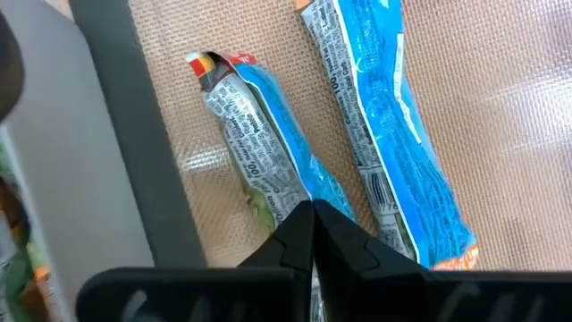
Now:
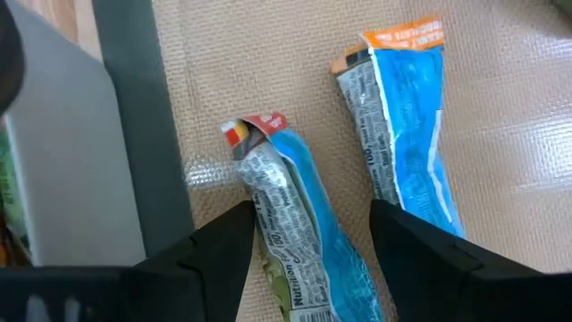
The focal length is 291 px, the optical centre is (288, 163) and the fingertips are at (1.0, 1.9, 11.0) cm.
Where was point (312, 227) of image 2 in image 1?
[284, 152]
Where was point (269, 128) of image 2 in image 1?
[234, 59]
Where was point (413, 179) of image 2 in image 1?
[377, 101]
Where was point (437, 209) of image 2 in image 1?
[404, 130]
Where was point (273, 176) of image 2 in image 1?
[240, 104]
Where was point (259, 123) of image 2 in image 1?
[224, 55]
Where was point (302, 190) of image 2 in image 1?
[270, 115]
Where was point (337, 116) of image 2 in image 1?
[305, 54]
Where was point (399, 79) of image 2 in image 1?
[356, 3]
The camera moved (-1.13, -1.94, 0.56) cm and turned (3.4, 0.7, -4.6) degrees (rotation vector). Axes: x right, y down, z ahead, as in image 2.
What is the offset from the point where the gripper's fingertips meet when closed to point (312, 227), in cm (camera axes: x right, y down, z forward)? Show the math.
In image 1: (284, 152)
Lens distortion: small
With the camera's turn undone = (284, 152) rotated by (-3.4, -0.7, 4.6) degrees = (281, 169)
Parallax in y = 169 - 227 = -58 px
Pixels from centre = 169 - 163 = 6 px
Depth = (focal length * move down - pixels from centre * move ahead) / parallax = (291 * (-1.94) - 6 * 0.56) / (-58) = (-564.54 - 3.36) / (-58) = -567.9 / (-58) = 9.8 cm
Right of the camera = (x - centre x) * depth / focal length = (312 - 288) * 9.8 / 291 = 0.8 cm
Down from the camera = (y - centre y) * depth / focal length = (227 - 163) * 9.8 / 291 = 2.2 cm
From the fingertips = (right, down, depth) - fingertips = (0.8, 2.2, 9.8) - (1.0, 1.9, 11.0) = (-0.2, 0.3, -1.2) cm
Between the fingers? yes
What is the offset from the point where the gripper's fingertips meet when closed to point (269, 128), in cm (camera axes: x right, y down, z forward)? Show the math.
In image 1: (234, 59)
Lens distortion: small
With the camera's turn undone = (234, 59) rotated by (-3.4, -0.7, 4.6) degrees = (239, 74)
Parallax in y = 74 - 128 = -54 px
Pixels from centre = 74 - 163 = -89 px
Depth = (focal length * move down - pixels from centre * move ahead) / parallax = (291 * (-1.94) - (-89) * 0.56) / (-54) = (-564.54 - (-49.84)) / (-54) = -514.7 / (-54) = 9.5 cm
Right of the camera = (x - centre x) * depth / focal length = (269 - 288) * 9.5 / 291 = -0.6 cm
Down from the camera = (y - centre y) * depth / focal length = (128 - 163) * 9.5 / 291 = -1.1 cm
From the fingertips = (right, down, depth) - fingertips = (-0.6, -1.1, 9.5) - (1.0, 1.9, 11.0) = (-1.6, -3.0, -1.5) cm
Between the fingers? no
